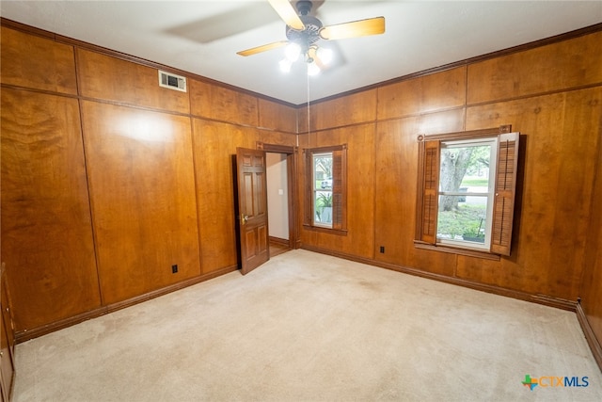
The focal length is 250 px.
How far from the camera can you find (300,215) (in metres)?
5.18

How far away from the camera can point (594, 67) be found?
2461 millimetres

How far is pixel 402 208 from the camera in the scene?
3.78m

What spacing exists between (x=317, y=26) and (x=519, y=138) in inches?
102

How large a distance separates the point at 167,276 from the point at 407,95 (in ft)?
13.7

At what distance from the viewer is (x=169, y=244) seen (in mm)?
3281

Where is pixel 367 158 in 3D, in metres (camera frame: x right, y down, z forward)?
(1.10, -0.70, 4.10)

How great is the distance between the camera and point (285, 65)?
2.39 meters

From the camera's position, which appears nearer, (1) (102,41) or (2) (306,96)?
(1) (102,41)

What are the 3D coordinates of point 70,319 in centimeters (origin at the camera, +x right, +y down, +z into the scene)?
(-241, 124, 259)

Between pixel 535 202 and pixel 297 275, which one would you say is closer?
pixel 535 202

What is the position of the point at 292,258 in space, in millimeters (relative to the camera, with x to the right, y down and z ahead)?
(-166, 1068, 4617)

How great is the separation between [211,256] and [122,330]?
4.55 ft

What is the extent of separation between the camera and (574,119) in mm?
2572

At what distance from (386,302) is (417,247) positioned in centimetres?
113

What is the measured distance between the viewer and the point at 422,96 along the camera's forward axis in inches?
137

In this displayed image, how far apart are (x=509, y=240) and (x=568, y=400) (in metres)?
1.64

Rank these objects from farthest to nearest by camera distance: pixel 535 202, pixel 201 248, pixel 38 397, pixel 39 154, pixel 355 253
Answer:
pixel 355 253 → pixel 201 248 → pixel 535 202 → pixel 39 154 → pixel 38 397

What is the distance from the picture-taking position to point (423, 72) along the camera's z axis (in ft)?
11.2

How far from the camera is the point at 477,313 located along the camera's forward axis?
2719mm

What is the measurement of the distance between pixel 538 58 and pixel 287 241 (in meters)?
4.64

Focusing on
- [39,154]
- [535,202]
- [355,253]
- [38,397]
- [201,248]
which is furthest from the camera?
[355,253]

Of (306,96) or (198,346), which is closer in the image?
(198,346)
